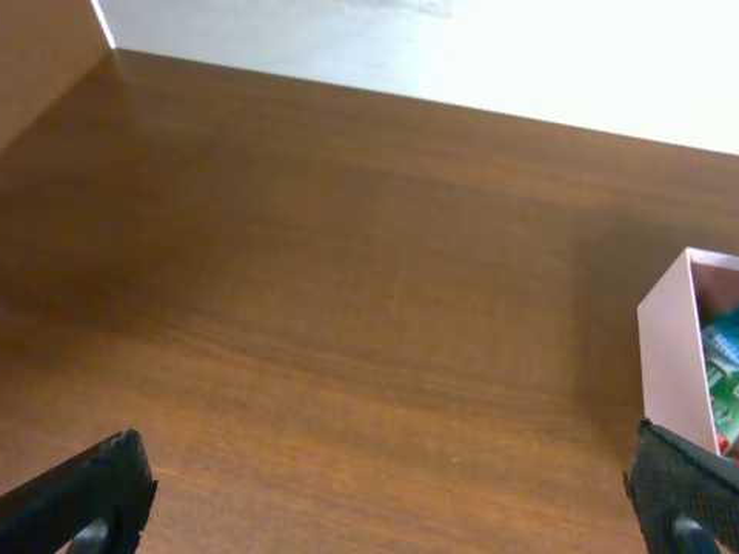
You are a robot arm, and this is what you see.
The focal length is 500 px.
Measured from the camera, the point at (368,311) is 469 millimetres away.
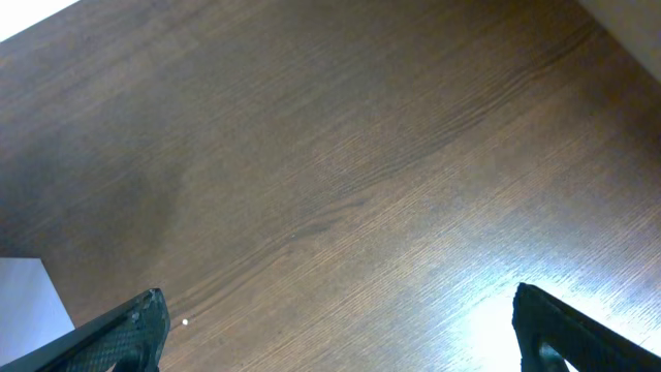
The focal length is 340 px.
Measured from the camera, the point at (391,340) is 334 millimetres away.
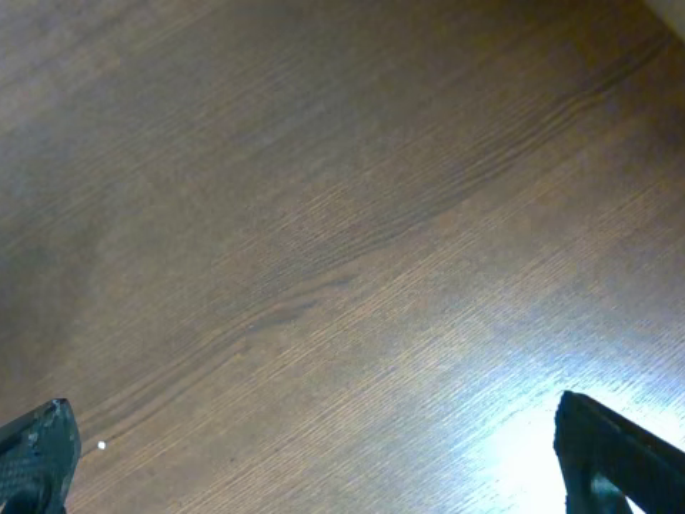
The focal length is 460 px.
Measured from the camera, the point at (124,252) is 358 millimetres away.
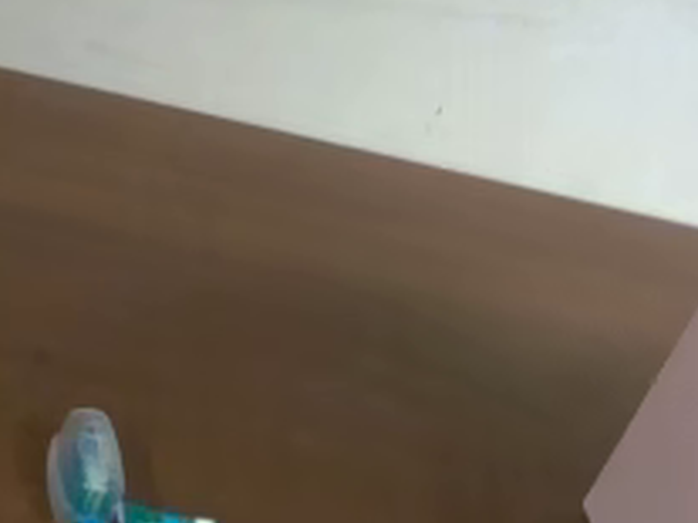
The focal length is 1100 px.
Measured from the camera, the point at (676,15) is 622 millimetres away.
